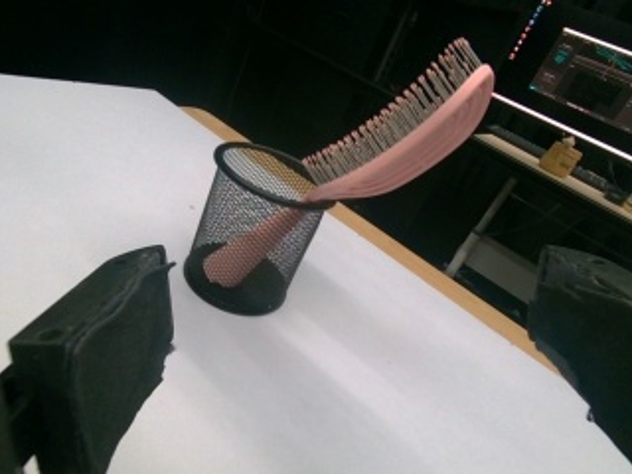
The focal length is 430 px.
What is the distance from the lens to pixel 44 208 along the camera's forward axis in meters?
0.321

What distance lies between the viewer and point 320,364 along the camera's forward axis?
30.1cm

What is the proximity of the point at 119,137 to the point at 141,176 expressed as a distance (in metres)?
0.085

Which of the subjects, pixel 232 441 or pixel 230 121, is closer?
pixel 232 441

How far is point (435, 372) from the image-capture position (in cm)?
34.4

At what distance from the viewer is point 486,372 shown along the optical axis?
374 millimetres

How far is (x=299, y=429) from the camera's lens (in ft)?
0.815

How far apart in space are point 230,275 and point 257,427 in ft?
0.344

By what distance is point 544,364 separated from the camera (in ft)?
1.416

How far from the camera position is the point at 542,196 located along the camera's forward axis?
1.600m

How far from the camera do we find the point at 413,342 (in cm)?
36.8

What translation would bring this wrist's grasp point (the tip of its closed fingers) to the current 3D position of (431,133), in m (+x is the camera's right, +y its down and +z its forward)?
(0.054, -0.065, 0.120)

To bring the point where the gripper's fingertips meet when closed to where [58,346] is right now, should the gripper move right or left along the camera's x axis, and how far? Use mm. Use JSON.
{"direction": "left", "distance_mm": 43}

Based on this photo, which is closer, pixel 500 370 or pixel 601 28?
pixel 500 370

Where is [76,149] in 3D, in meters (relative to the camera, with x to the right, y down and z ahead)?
(-0.233, -0.085, 0.413)

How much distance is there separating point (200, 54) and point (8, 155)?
1.237m

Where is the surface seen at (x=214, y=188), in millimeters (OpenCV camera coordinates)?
(-69, -33, 291)

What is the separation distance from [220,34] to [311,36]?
340mm

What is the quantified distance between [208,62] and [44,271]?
1348 millimetres

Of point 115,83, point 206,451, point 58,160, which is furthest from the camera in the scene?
point 115,83

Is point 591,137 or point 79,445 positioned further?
point 591,137

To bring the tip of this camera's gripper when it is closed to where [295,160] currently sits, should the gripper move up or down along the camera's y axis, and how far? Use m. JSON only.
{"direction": "up", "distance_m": 0.068}

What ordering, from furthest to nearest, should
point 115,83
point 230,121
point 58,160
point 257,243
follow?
point 230,121, point 115,83, point 58,160, point 257,243

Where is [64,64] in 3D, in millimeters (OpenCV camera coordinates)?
(-697, -479, 1176)

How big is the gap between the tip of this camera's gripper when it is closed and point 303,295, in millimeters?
255

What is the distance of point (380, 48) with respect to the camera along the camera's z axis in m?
1.591

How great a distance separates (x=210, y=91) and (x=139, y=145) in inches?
42.34
